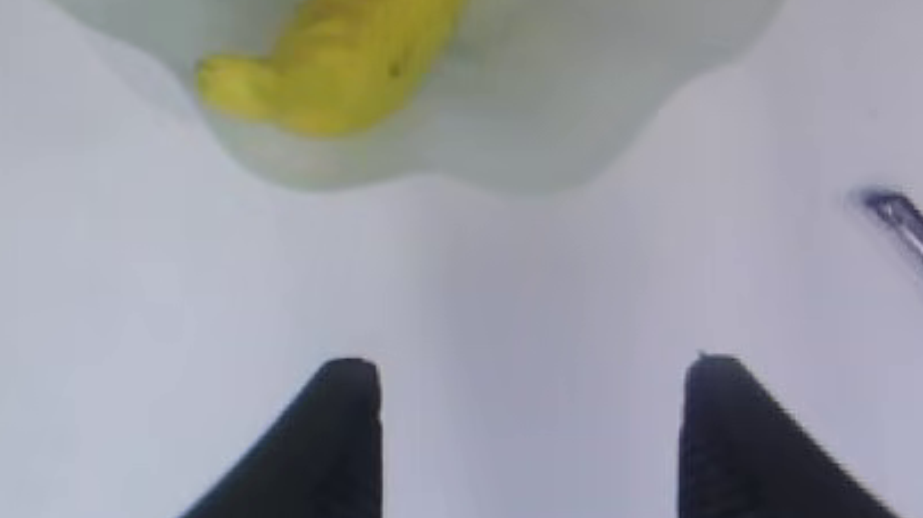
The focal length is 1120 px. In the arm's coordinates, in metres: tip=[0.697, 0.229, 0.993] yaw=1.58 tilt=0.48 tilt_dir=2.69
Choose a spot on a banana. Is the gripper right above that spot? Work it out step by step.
Banana: pixel (354, 55)
Going straight down, the gripper lands at: (360, 292)
Error right in the image ≈ -0.008 m
Error up in the image ≈ 0.061 m
Image right, in the arm's axes = (cos(yaw), sin(yaw)) = (cos(1.58), sin(1.58)) = (-0.009, 1.000)
Image up, in the arm's axes = (-sin(yaw), cos(yaw)) = (-1.000, -0.009)
Move = error right × image right + error up × image up = -0.008 × (-0.009, 1.000) + 0.061 × (-1.000, -0.009) = (-0.061, -0.009) m
Target = tip + move = (0.697, 0.229) + (-0.061, -0.009) = (0.636, 0.220) m
Distance to move = √((-0.061)² + (-0.009)²) = 0.062 m
Lined up (within 0.02 m)? 0.062 ≥ 0.02, so no
